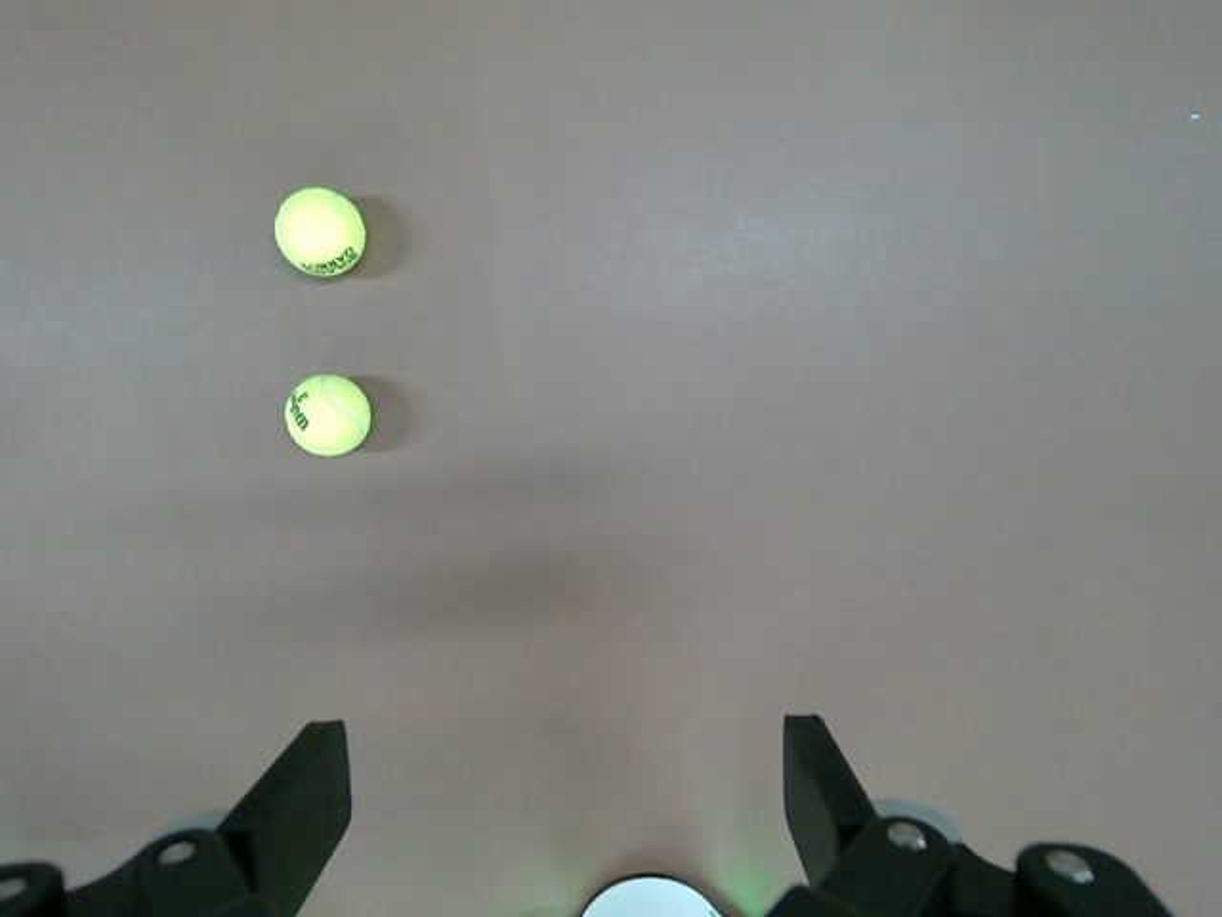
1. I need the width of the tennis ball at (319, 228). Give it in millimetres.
Approximately 67 millimetres.
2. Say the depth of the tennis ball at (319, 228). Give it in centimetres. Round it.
Approximately 57 centimetres.
